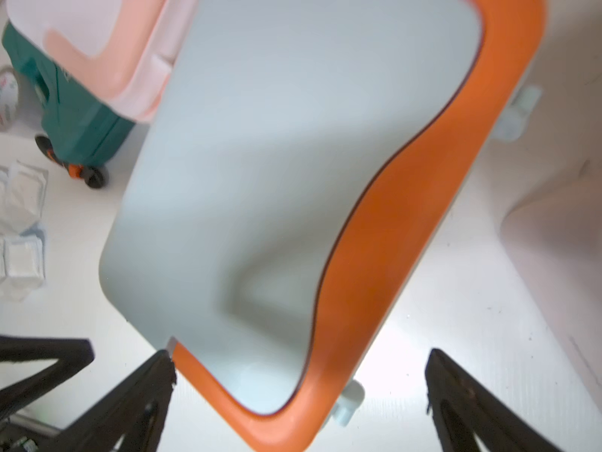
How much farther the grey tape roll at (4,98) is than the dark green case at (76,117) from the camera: 8.7 centimeters.
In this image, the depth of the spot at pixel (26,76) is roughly 35.6 centimeters.
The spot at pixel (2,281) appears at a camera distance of 42.4 centimeters.
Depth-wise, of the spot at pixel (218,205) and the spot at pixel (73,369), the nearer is the spot at pixel (218,205).
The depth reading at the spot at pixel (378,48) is 8.7 centimeters.
